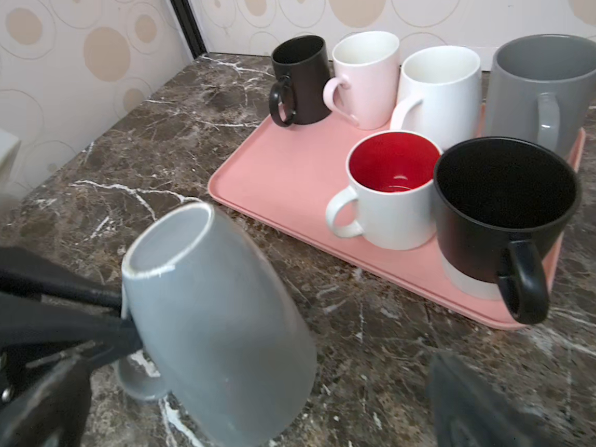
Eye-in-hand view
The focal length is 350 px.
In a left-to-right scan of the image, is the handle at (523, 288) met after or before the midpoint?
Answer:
after
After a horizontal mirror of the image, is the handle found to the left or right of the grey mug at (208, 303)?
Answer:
left
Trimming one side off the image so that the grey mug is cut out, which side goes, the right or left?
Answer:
left
